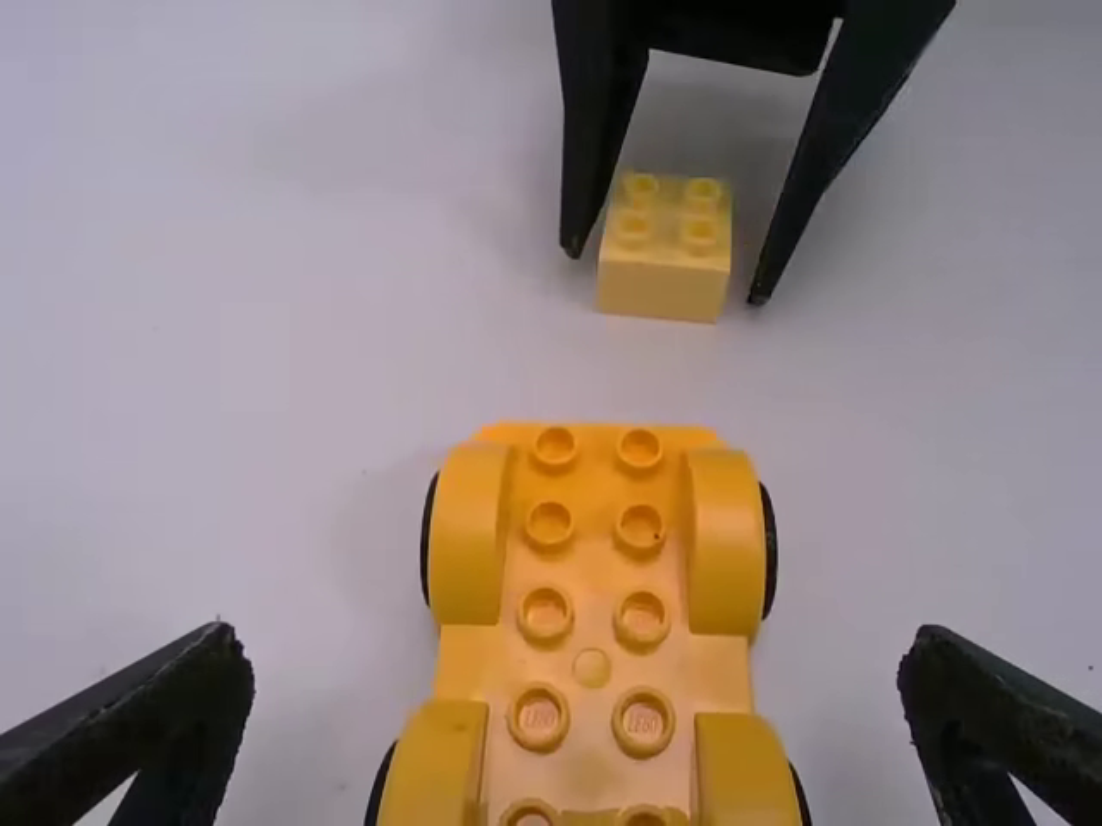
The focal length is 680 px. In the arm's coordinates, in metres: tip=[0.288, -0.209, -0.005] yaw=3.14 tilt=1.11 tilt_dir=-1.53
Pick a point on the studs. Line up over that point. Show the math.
Studs: pixel (544, 615)
Going straight down, the gripper lands at: (576, 690)
Error right in the picture ≈ -0.005 m
Error up in the picture ≈ 0.013 m
Picture right, in the arm's axes = (cos(yaw), sin(yaw)) = (cos(3.14), sin(3.14)) = (-1.000, 0.002)
Picture up, in the arm's axes = (-sin(yaw), cos(yaw)) = (-0.002, -1.000)
Move = error right × picture right + error up × picture up = -0.005 × (-1.000, 0.002) + 0.013 × (-0.002, -1.000) = (0.005, -0.013) m
Goal = tip + move = (0.288, -0.209) + (0.005, -0.013) = (0.293, -0.222) m
Length of the move = √(0.005² + (-0.013)²) = 0.014 m
Lined up before moving (within 0.02 m)? 0.014 < 0.02, so yes
